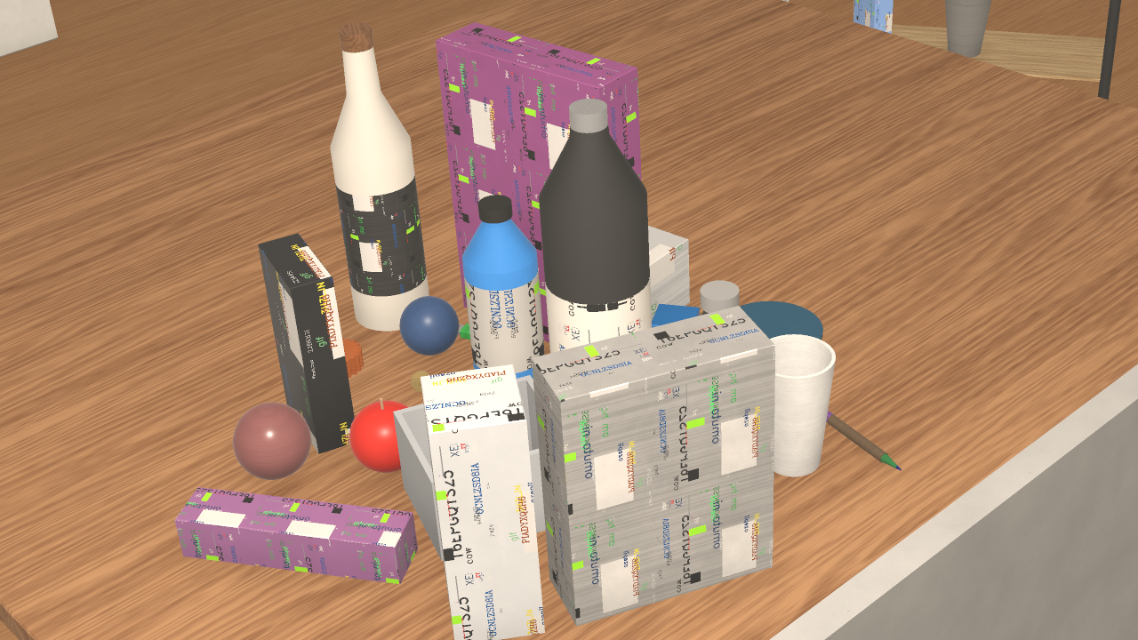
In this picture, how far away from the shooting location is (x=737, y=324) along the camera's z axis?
3.875ft

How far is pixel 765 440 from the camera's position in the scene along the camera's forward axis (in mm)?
1198

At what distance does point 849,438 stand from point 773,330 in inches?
7.24

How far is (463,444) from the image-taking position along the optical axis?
1116mm

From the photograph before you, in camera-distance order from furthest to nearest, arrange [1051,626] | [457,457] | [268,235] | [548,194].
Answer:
1. [268,235]
2. [548,194]
3. [457,457]
4. [1051,626]

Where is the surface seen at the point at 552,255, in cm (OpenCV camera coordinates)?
(-1.3, -5.2, 131.4)

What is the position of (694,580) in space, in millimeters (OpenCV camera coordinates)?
(97, 200, 1243)

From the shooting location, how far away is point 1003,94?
1.977m

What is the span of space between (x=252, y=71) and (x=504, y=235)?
2.629m

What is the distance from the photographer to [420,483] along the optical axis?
130.2 centimetres

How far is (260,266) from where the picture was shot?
1.720 m

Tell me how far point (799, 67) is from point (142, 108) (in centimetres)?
212.1

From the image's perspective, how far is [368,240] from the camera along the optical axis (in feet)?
5.060

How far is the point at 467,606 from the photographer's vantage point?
1.193 metres

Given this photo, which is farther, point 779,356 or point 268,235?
point 268,235

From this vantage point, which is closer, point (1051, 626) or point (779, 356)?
point (1051, 626)

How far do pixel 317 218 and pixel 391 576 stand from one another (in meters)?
0.635
